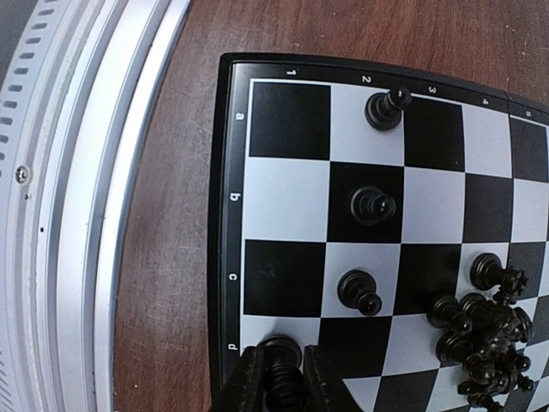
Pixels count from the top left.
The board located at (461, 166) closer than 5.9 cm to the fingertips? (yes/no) no
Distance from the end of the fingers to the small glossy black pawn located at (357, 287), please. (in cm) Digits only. 3.7
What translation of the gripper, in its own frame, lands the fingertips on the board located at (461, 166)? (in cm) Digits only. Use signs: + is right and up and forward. 7.9, 5.7, 4.6
